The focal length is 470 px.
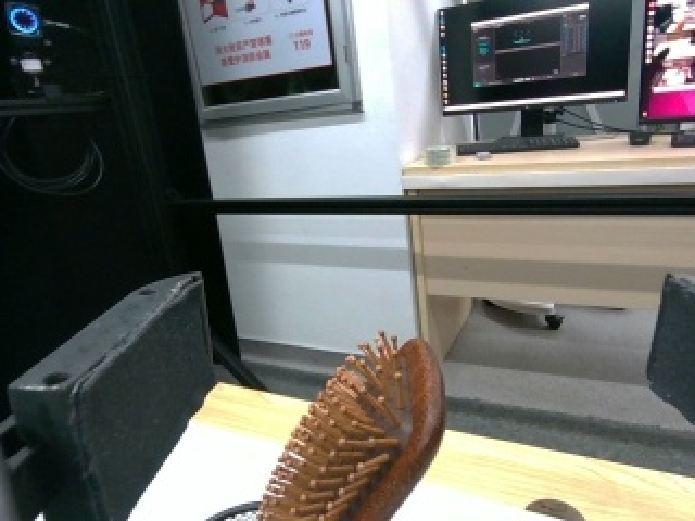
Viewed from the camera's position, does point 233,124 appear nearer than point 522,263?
No

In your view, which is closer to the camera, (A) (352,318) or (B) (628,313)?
(A) (352,318)

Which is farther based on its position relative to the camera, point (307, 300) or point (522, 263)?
point (307, 300)

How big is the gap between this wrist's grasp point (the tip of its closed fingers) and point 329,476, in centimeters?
10.6

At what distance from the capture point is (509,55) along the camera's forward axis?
150.9cm

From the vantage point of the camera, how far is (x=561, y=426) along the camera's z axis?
4.313ft

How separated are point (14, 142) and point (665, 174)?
5.303 ft

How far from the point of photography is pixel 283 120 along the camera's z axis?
1.491 meters

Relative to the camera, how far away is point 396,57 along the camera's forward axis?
4.291ft

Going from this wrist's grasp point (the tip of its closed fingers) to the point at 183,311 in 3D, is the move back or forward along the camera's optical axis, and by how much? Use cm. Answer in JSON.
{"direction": "back", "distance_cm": 2.4}

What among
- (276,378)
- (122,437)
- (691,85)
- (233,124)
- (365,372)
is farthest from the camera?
(276,378)

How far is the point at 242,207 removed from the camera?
52.12 inches

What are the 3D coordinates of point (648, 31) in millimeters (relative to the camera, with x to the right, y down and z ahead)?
(849, -648, 1258)

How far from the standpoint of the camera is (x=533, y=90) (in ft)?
4.966

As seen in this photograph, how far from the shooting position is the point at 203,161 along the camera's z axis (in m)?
1.502

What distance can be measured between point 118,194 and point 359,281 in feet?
2.582

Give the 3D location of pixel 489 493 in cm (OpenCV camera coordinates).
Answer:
(12.3, 20.2, 39.7)

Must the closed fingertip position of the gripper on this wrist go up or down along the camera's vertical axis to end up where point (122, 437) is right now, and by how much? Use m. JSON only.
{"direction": "down", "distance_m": 0.019}

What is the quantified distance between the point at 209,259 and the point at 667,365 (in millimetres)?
1513

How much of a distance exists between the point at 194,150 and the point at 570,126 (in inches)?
54.34

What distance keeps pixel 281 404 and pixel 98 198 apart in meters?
1.137

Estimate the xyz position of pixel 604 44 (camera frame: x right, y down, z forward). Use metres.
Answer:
(0.784, -0.659, 1.369)

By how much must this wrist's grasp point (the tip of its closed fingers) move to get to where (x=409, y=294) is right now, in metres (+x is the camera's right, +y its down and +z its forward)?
(0.184, 0.102, 1.401)

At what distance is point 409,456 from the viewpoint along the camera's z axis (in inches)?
6.46

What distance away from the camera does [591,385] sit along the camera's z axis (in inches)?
57.71

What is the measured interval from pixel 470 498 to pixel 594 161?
1055 mm

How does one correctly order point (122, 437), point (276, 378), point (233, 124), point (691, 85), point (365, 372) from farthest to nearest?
point (276, 378) > point (233, 124) > point (691, 85) > point (365, 372) > point (122, 437)
